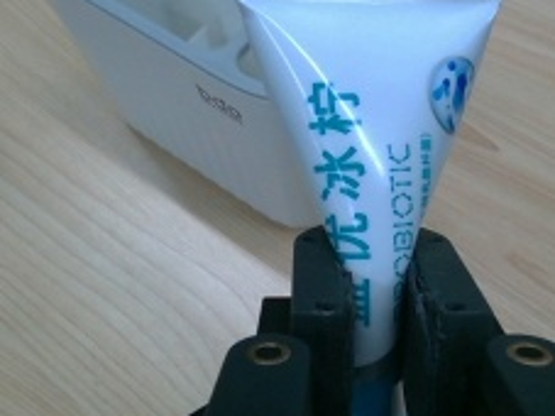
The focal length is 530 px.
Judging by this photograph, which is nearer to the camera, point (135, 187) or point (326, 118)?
point (326, 118)

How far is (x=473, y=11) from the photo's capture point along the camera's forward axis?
82 millimetres

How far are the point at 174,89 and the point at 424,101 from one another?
15.1 cm

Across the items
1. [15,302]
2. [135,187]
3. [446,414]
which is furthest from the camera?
[135,187]

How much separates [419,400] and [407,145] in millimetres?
40

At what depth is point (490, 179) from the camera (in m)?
0.278

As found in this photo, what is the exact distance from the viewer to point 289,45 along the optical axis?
0.273 ft

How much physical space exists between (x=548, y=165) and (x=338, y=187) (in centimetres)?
23.8

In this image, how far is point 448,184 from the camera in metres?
0.279

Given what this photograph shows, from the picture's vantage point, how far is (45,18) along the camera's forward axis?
360mm

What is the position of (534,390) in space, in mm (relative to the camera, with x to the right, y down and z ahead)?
(30, 22, 60)

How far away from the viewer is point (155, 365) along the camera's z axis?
0.249 m

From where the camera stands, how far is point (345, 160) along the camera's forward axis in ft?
0.276

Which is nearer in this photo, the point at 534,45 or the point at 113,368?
the point at 113,368

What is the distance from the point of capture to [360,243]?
3.41 inches

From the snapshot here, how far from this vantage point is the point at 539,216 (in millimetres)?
265

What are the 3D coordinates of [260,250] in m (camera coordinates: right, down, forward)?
(-0.008, 0.022, 0.272)

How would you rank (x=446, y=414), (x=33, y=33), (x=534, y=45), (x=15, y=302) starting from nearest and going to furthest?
(x=446, y=414) < (x=15, y=302) < (x=534, y=45) < (x=33, y=33)

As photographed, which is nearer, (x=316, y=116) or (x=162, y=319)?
(x=316, y=116)

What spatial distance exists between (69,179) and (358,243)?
250 millimetres

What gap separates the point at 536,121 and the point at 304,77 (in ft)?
0.834

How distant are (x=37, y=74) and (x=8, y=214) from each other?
0.094 m

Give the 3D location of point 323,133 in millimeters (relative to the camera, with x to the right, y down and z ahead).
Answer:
(7, -12, 84)
